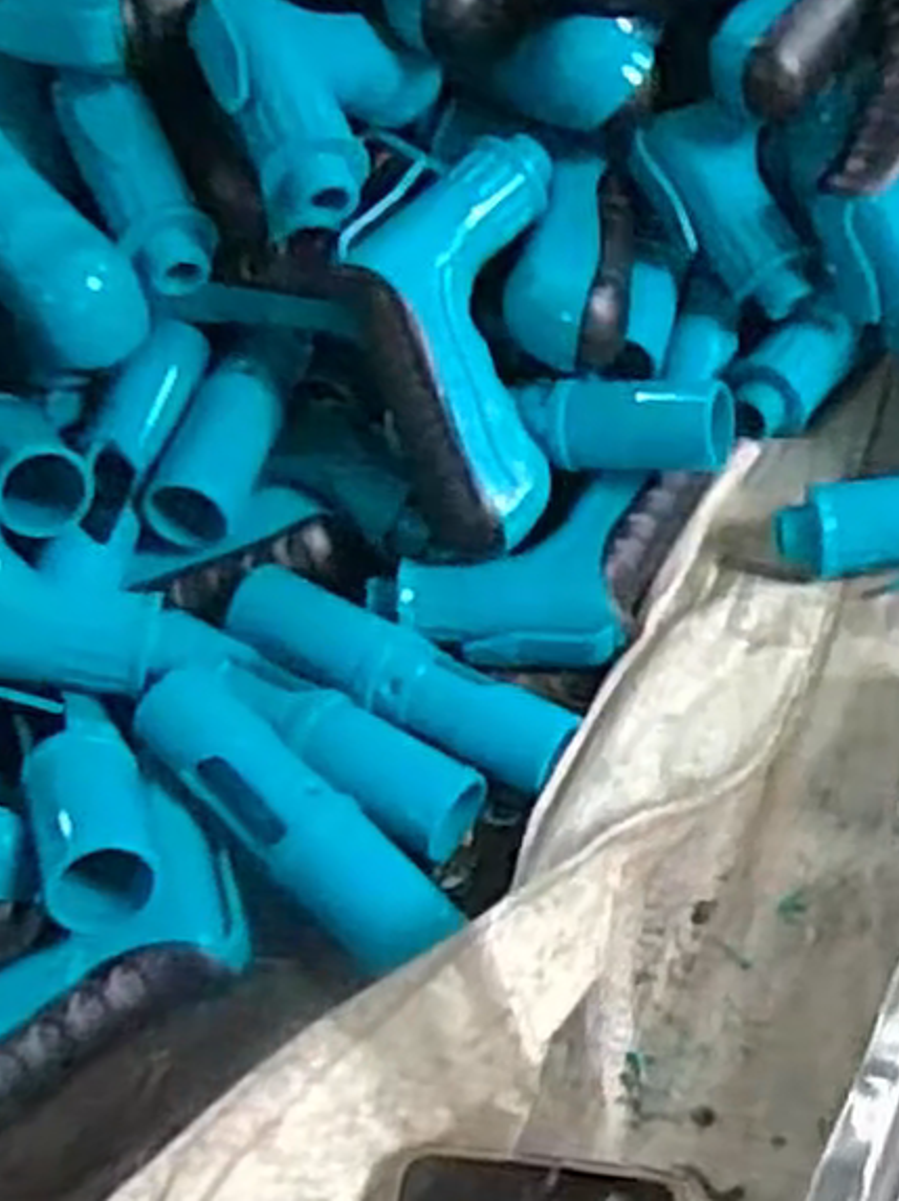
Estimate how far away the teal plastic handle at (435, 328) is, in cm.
52.7
